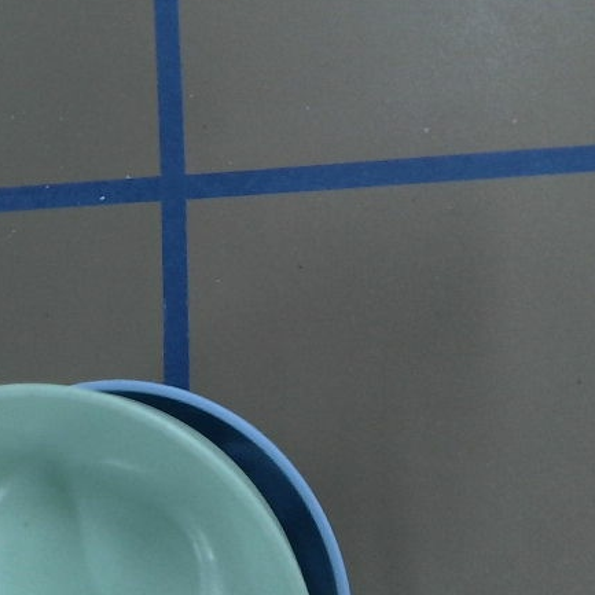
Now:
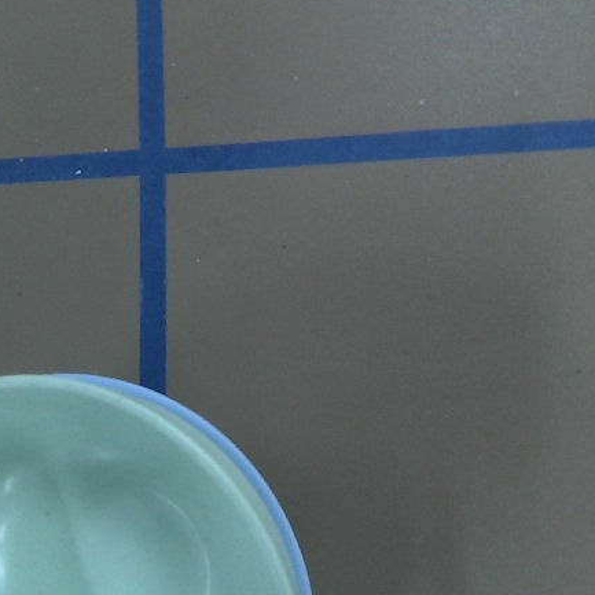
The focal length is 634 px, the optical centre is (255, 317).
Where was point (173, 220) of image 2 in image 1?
[194, 243]
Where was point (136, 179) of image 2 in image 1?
[158, 204]
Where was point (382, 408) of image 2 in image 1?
[395, 418]
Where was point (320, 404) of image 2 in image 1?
[337, 415]
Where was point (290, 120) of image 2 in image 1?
[303, 147]
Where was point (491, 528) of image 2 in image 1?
[499, 528]
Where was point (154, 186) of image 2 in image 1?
[175, 210]
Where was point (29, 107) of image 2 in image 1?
[53, 137]
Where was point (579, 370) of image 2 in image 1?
[578, 379]
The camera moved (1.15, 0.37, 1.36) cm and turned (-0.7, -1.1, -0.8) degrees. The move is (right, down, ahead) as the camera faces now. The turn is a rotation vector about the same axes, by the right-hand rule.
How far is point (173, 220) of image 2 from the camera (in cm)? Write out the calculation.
Match in image 1: (194, 243)
Lens distortion: small
With the camera's turn undone = (194, 243) rotated by (0.7, 1.1, 0.8) degrees = (207, 235)
Parallax in x = 207 - 173 = 34 px
Pixels from centre = 207 - 255 = -48 px
Depth = (focal length · move right - pixels from centre · move ahead) / parallax = (634 · 1.15 - (-48) · 1.36) / 34 = (729.1 - (-65.28)) / 34 = 794.38 / 34 = 23.4 cm
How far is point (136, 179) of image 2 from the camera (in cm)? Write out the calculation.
Match in image 1: (158, 204)
Lens distortion: small
With the camera's turn undone = (158, 204) rotated by (0.7, 1.1, 0.8) degrees = (172, 195)
Parallax in x = 172 - 136 = 36 px
Pixels from centre = 172 - 255 = -83 px
Depth = (focal length · move right - pixels from centre · move ahead) / parallax = (634 · 1.15 - (-83) · 1.36) / 36 = (729.1 - (-112.88)) / 36 = 841.98 / 36 = 23.4 cm
